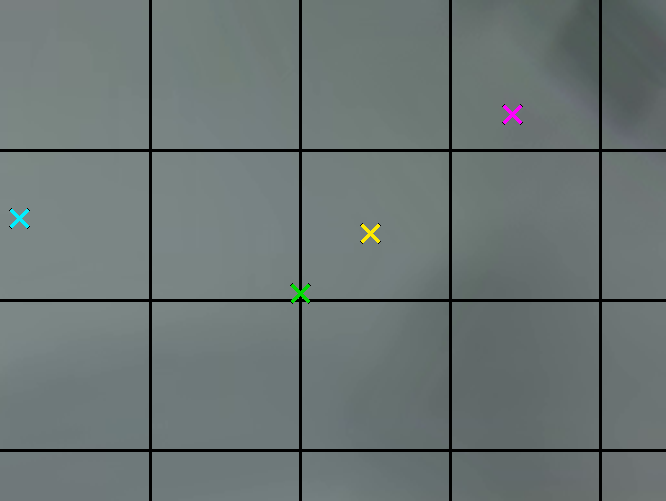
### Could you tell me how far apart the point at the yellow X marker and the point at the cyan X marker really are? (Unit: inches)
4.6

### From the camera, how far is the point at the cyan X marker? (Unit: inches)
20.4

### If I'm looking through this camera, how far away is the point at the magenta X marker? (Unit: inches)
21.9

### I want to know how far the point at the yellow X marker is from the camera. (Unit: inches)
20.4

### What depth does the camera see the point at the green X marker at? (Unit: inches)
19.8

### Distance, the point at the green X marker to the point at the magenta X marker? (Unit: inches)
4.4

